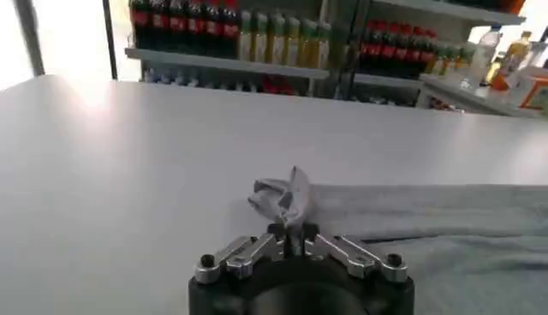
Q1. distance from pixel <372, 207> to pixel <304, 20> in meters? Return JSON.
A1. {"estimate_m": 1.21}

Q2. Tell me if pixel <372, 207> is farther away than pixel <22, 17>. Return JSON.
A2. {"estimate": false}

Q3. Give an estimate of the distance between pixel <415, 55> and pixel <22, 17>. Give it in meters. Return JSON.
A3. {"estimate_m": 2.09}

